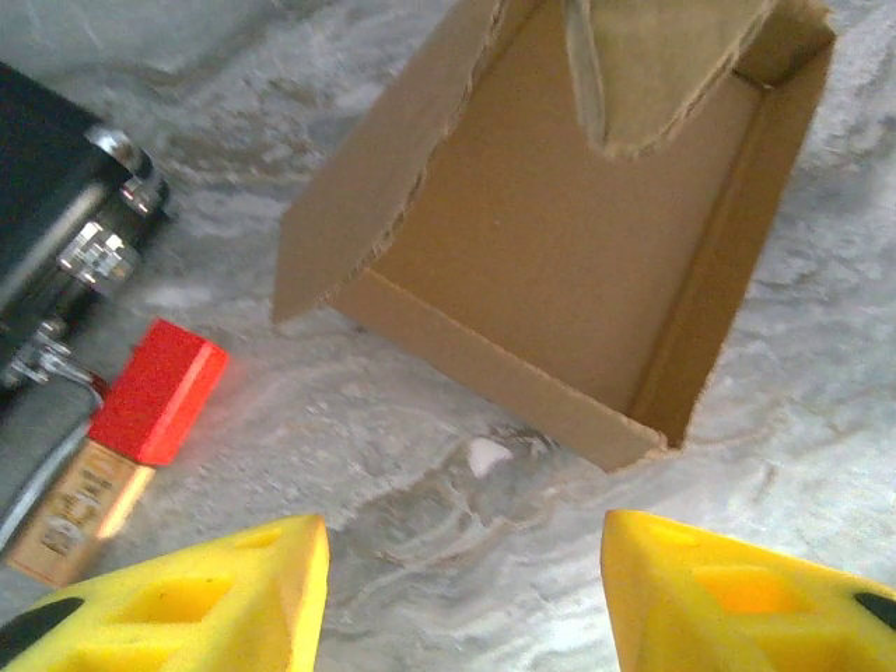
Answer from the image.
The true width of the small red-capped tan bottle is 33 mm.
In camera coordinates, the black case has a depth of 228 mm.
The estimate for the length of the small red-capped tan bottle is 123 mm.
From where the picture was taken, the small red-capped tan bottle is about 240 mm away.
